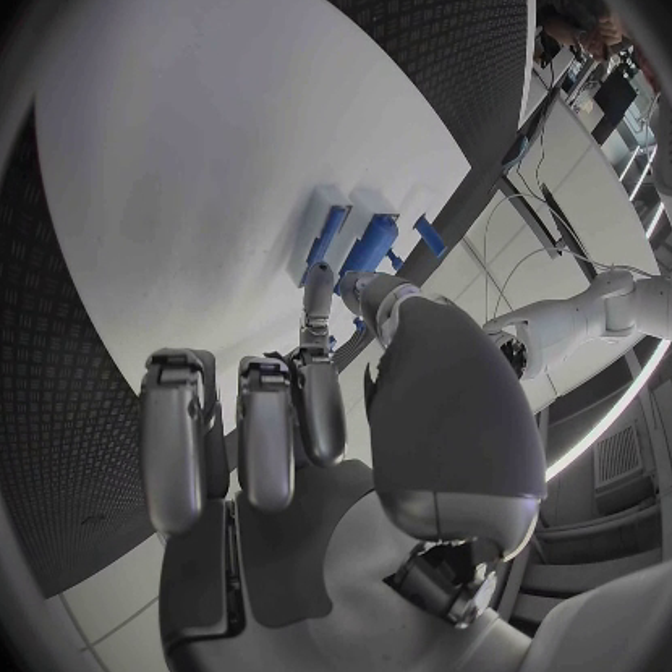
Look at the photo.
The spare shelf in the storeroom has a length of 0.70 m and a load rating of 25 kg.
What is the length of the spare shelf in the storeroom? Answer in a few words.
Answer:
0.70 m
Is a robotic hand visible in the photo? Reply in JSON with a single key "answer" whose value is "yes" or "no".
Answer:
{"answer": "yes"}
Quick one: depth of the surface at <504, 255>? Report lengths in centimetres. Roughly is fine.
Answer:
114 centimeters
What's the range from the camera to the surface at <463, 117>? Report lengths in centimetres. Roughly is fine.
Answer:
14 centimeters
Please tell me the depth of the point at pixel <326, 246> as seen from the camera. Report lengths in centimetres. Roughly is fine.
Answer:
13 centimeters
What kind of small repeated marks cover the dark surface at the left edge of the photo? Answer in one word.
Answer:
dashes
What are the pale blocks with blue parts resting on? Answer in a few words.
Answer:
a white tabletop
